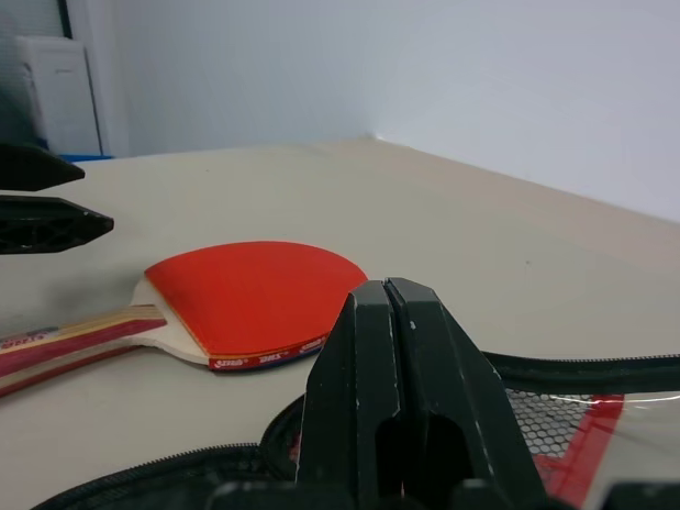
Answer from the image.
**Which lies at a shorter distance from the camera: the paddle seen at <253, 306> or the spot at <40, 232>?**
spot at <40, 232>

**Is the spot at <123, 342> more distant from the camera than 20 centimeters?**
Yes

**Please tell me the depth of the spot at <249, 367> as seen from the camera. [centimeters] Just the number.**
24

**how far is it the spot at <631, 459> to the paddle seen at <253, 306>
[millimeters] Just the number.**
216

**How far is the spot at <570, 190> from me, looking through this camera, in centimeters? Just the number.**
61

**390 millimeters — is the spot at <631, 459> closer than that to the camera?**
Yes

